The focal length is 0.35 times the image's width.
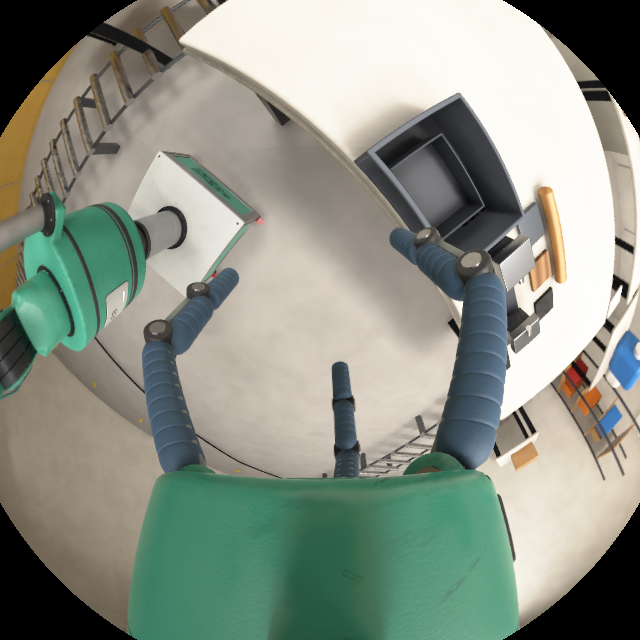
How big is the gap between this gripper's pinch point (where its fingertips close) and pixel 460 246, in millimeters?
294

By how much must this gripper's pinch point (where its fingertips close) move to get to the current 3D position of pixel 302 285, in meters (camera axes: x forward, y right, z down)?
(1.098, -0.103, -0.183)

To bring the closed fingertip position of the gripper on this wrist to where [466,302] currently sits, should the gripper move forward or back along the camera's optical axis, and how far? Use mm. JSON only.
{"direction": "back", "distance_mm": 107}

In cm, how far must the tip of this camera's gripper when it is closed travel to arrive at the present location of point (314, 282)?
110.6

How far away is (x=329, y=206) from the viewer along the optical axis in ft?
3.34

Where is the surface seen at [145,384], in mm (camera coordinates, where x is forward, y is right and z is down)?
(63, -65, 24)

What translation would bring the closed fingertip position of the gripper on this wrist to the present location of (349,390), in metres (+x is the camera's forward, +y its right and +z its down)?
(0.008, 0.022, 0.073)

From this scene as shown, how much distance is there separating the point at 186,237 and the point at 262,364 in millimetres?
1088

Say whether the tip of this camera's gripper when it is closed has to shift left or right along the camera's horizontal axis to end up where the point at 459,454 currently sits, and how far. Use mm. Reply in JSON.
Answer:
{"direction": "right", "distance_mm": 28}

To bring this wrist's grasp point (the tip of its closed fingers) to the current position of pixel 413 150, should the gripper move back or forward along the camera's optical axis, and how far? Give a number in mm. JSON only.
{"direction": "forward", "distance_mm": 68}

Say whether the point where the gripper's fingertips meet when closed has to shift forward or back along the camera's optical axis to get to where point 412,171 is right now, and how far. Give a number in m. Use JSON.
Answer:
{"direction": "forward", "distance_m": 0.115}

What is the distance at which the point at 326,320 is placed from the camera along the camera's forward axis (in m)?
1.40

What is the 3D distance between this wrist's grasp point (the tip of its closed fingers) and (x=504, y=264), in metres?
0.33

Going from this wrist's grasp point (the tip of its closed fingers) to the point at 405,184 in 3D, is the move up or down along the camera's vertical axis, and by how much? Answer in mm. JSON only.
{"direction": "up", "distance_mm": 204}

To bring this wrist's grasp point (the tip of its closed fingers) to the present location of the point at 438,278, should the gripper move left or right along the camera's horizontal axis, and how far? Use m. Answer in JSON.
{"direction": "right", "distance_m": 0.045}

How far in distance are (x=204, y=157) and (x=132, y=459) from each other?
13.843 feet

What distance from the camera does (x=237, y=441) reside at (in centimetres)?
241.7

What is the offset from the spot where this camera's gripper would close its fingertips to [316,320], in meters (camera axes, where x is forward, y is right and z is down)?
(1.231, -0.024, 0.018)

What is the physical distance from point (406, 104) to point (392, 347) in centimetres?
146.4

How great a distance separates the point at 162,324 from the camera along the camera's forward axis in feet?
0.27
